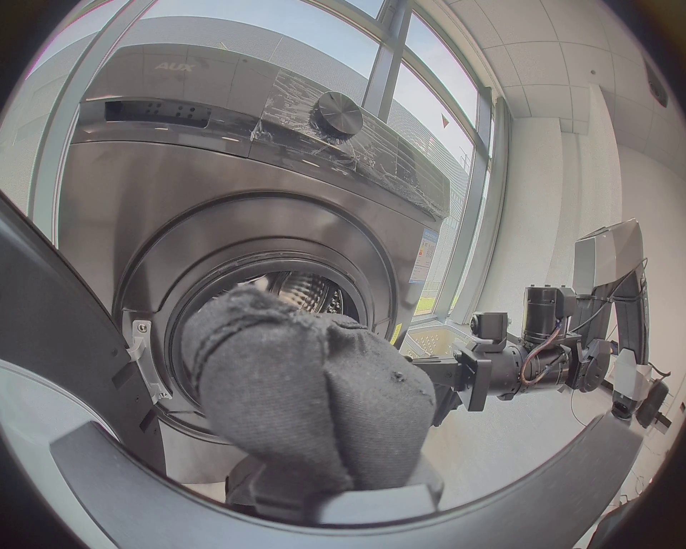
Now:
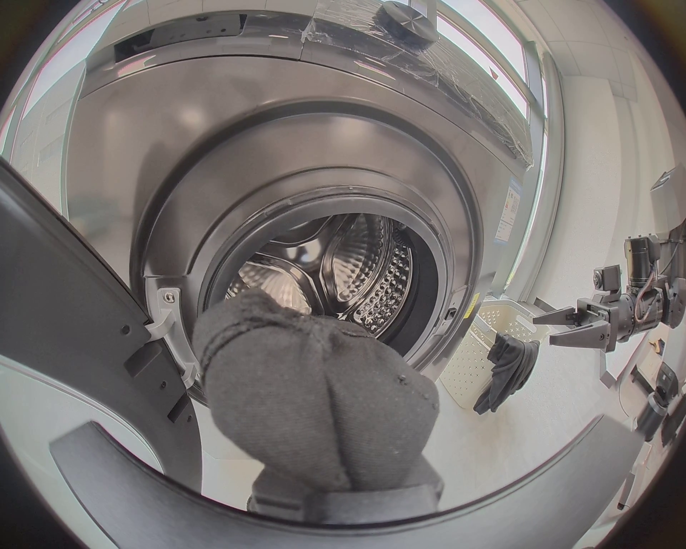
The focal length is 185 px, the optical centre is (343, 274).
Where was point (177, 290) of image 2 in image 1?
[149, 322]
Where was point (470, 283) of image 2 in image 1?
[391, 316]
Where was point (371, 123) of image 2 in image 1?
[299, 205]
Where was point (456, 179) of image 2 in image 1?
[369, 239]
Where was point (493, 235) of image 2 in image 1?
[408, 277]
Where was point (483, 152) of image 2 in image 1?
[395, 215]
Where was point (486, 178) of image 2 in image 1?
[398, 235]
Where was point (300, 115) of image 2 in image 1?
[247, 200]
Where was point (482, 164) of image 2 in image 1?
[394, 225]
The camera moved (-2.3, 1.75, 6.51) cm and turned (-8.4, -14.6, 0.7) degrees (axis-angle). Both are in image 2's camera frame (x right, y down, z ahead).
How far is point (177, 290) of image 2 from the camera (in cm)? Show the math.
Match in image 1: (149, 322)
Lens distortion: too large to triangulate
Depth ~ 13.1 cm
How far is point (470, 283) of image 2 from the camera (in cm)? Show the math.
Match in image 1: (391, 316)
Lens distortion: too large to triangulate
Depth ~ 27.0 cm
